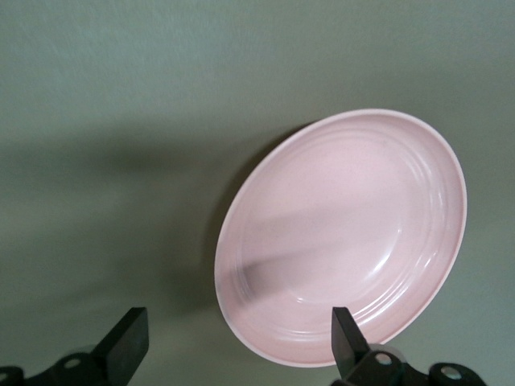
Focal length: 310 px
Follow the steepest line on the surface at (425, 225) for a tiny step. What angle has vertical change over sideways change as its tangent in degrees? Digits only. 31
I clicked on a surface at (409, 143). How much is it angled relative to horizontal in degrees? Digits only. 43
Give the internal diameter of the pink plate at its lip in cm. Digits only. 18.7
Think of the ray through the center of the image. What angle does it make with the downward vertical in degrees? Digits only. 24
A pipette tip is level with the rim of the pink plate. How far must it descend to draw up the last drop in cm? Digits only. 2.3
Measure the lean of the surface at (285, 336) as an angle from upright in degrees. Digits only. 50
